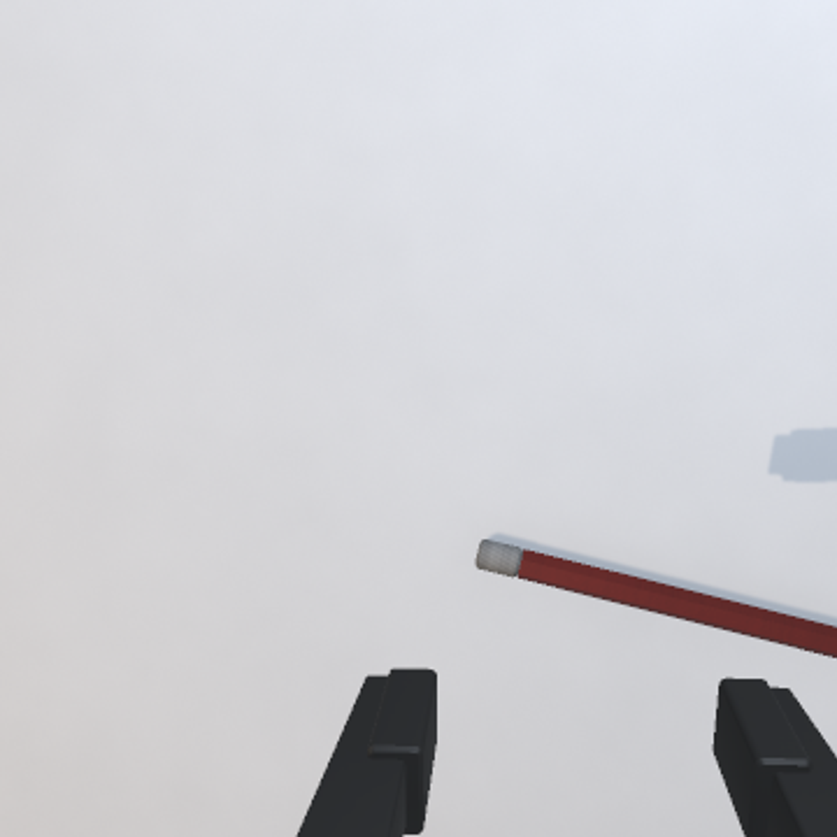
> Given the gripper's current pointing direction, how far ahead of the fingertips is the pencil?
about 96 mm
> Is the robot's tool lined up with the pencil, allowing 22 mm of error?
nope
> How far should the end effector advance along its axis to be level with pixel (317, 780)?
about 100 mm
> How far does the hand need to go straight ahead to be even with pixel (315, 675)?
about 105 mm
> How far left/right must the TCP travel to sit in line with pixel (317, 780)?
66 mm to the left
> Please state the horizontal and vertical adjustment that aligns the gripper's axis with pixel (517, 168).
8 mm to the left / 81 mm up
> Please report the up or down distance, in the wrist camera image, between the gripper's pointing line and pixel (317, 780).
92 mm down
